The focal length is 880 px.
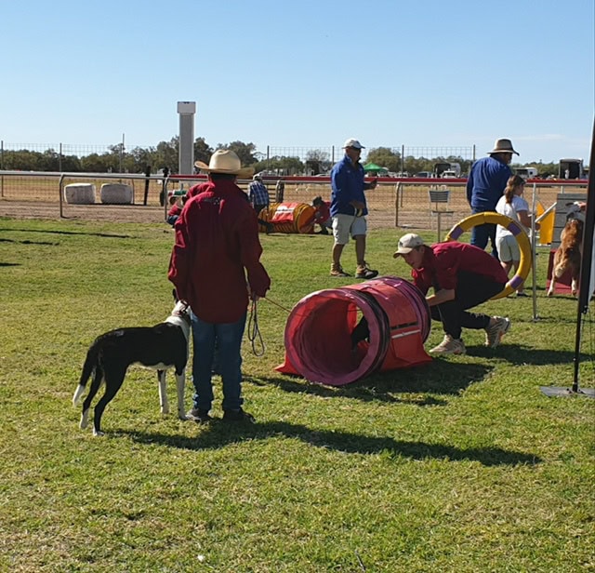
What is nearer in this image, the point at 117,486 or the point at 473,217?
the point at 117,486

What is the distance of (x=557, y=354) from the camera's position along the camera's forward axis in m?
8.43

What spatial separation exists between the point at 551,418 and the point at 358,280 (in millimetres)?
6762

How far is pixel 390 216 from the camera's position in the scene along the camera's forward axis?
1122 inches

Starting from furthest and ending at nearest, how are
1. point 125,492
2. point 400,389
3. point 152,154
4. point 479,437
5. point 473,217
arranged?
1. point 152,154
2. point 473,217
3. point 400,389
4. point 479,437
5. point 125,492

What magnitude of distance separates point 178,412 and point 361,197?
7.50m

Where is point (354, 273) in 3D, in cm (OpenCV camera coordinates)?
(89, -20, 1377)

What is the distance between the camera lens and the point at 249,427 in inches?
235

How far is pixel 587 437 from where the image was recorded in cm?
583

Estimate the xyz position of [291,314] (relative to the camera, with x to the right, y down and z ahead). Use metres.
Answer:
(-0.05, 0.24, 7.39)

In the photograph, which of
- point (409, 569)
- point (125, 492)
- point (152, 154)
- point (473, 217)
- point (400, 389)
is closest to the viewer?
point (409, 569)

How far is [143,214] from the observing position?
27.4 m

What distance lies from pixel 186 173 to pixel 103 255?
42.0ft

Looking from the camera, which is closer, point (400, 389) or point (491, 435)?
point (491, 435)

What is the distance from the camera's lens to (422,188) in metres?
43.4

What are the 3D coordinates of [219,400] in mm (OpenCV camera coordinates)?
(-587, 861, 6668)

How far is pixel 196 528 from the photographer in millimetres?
4320

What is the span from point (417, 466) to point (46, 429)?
8.02 feet

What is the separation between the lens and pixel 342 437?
5.76 meters

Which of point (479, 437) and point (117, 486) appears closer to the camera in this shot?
point (117, 486)

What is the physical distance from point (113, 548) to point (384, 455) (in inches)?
74.8

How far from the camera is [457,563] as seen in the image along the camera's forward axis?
4.02m

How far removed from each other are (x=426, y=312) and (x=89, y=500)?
394cm
